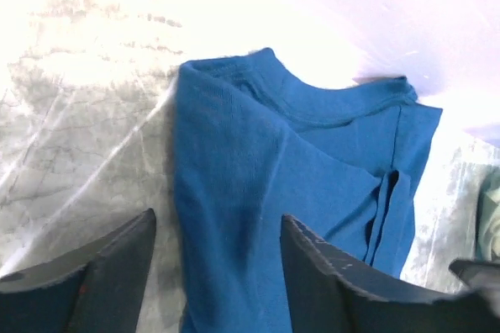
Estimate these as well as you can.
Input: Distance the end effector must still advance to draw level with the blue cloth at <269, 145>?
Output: Approx. 44 millimeters.
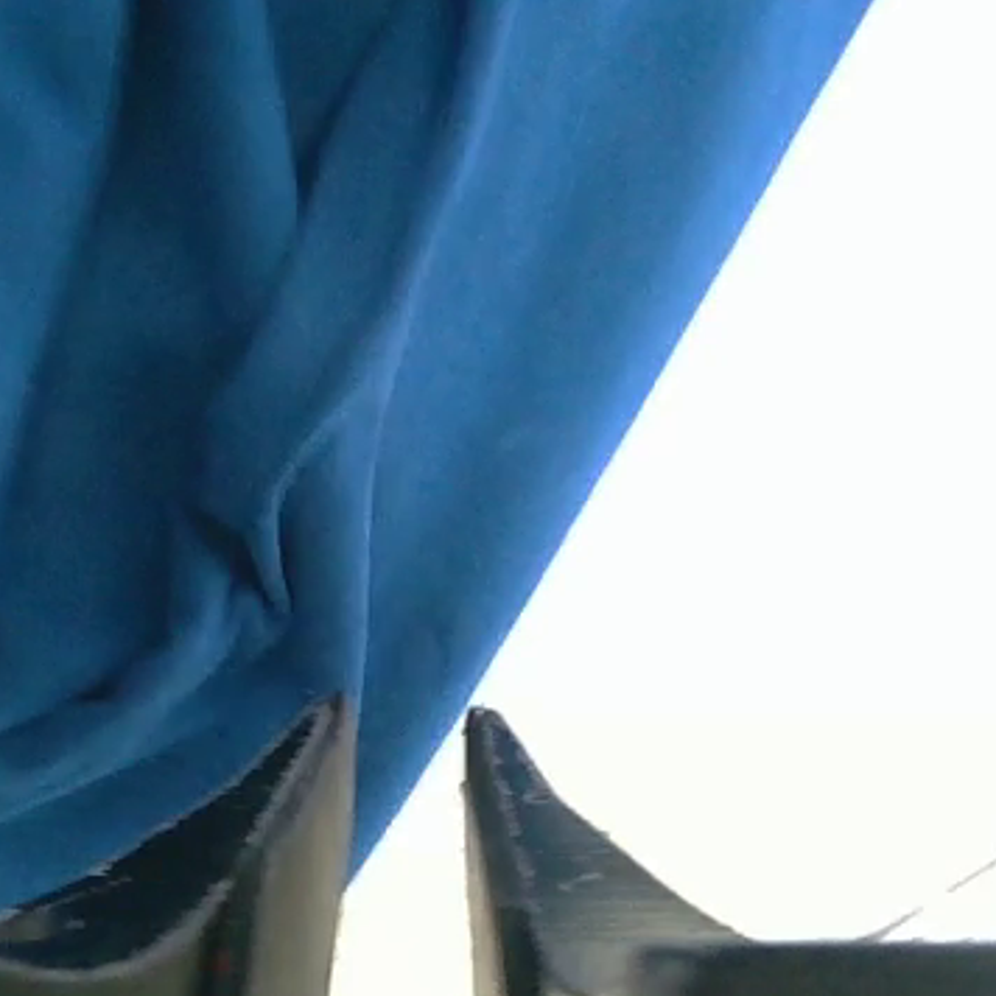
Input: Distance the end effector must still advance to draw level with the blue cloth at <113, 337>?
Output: Approx. 29 millimeters.
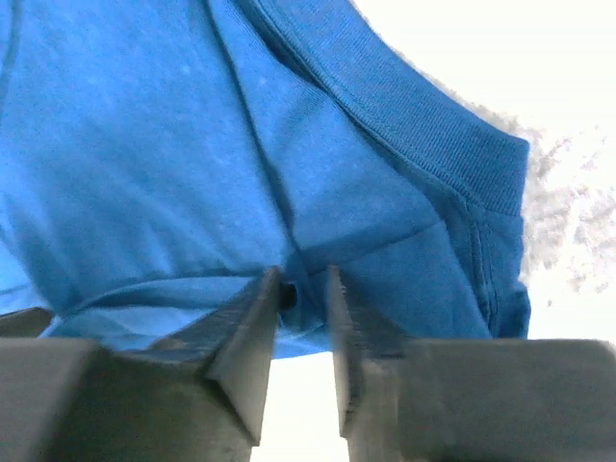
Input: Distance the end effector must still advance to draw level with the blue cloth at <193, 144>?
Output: Approx. 40 millimeters.
